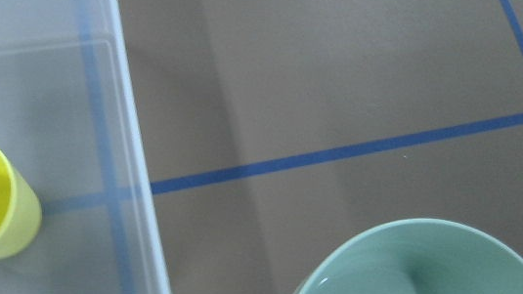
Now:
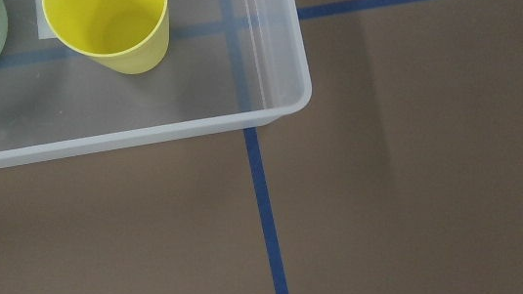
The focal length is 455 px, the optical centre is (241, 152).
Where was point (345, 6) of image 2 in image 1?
[236, 172]
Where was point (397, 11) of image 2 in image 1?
[289, 176]
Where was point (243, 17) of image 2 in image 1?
[127, 187]
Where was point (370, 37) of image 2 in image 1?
[263, 204]
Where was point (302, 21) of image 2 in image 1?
[191, 189]
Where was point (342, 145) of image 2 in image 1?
out of view
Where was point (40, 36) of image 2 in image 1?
out of view
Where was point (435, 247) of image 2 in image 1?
out of view
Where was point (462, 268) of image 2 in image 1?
out of view
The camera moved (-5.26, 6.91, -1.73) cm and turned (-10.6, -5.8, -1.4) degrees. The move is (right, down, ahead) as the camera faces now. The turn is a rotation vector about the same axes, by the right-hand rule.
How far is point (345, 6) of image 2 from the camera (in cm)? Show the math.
Match in image 1: (236, 172)
Lens distortion: small
Corrected for the turn = (236, 172) rotated by (10.6, 5.8, 1.4) degrees = (283, 88)
Shift in y = 88 − 6 = 82 px
Pixels from centre = 88 − 152 = -64 px
Depth = (focal length × move down − pixels from centre × move ahead) / shift = (455 × 6.91 − (-64) × (-1.73)) / 82 = (3144.05 − 110.72) / 82 = 3033.33 / 82 = 37.0 cm
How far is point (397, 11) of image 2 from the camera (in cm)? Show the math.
Match in image 1: (289, 176)
Lens distortion: small
Corrected for the turn = (289, 176) rotated by (10.6, 5.8, 1.4) degrees = (337, 93)
Shift in y = 93 − 11 = 82 px
Pixels from centre = 93 − 152 = -59 px
Depth = (focal length × move down − pixels from centre × move ahead) / shift = (455 × 6.91 − (-59) × (-1.73)) / 82 = (3144.05 − 102.07) / 82 = 3041.98 / 82 = 37.1 cm
